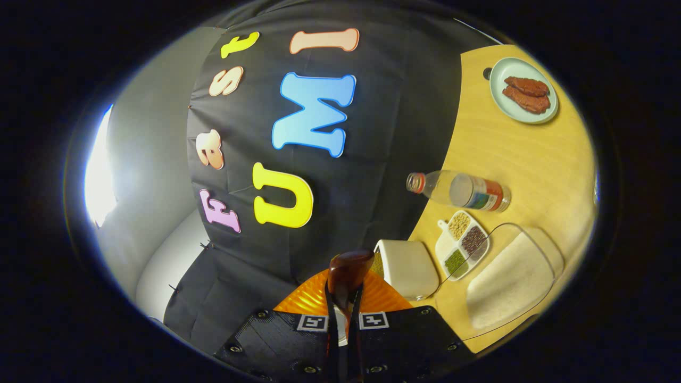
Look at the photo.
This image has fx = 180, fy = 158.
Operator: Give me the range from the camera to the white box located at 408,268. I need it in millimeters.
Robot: 386 millimeters
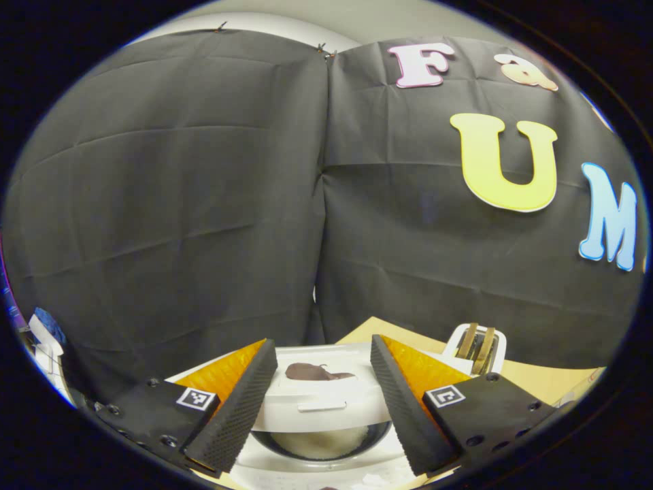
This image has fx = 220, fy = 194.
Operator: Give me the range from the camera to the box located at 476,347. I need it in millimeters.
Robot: 305 millimeters
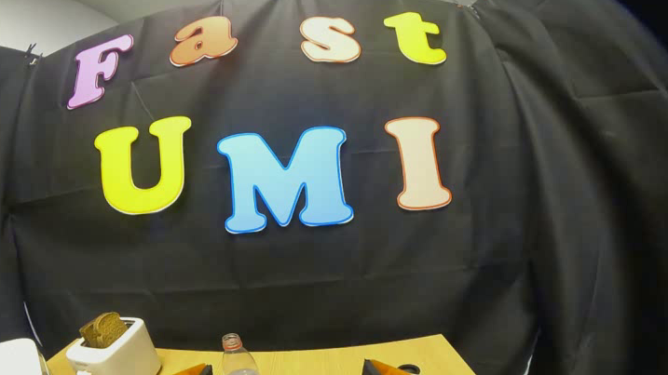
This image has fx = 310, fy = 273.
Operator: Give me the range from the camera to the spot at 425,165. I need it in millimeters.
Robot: 833 millimeters
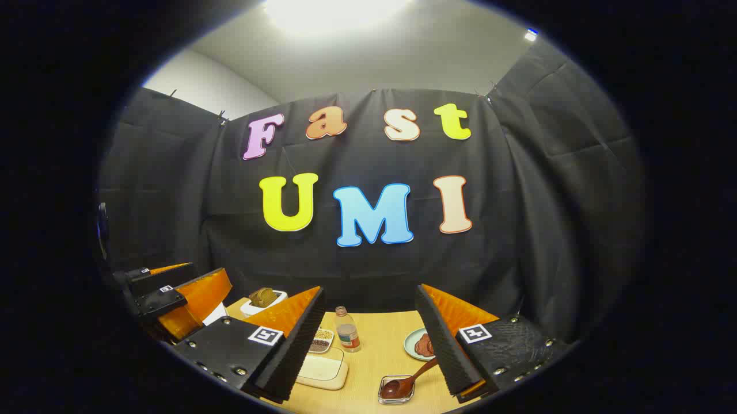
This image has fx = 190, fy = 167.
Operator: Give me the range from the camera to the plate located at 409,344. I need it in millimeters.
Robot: 437 millimeters
